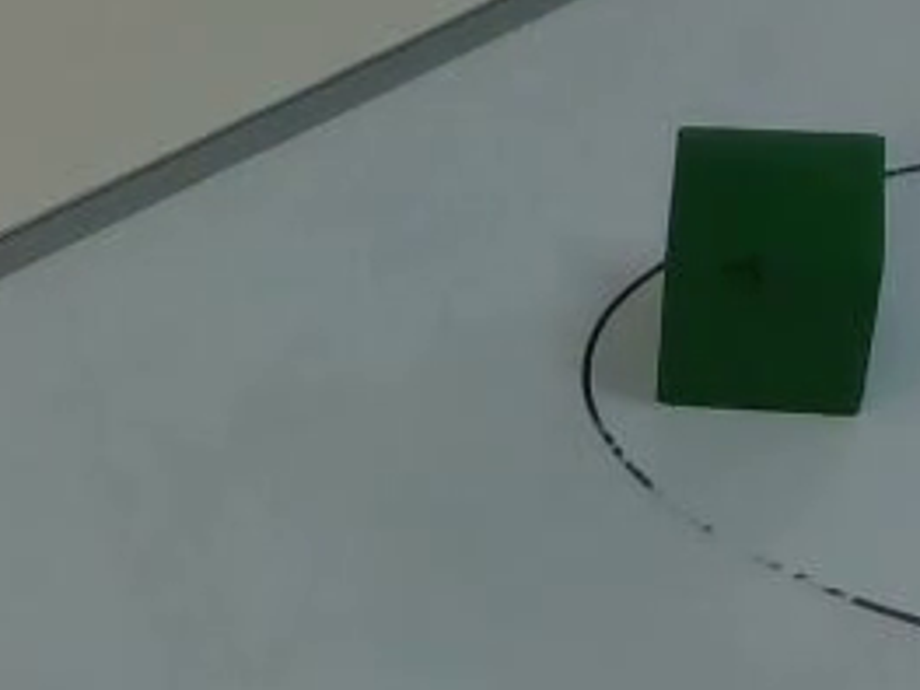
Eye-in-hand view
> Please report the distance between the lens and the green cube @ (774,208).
It's about 50.5 cm away.
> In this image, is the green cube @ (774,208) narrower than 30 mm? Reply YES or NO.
NO
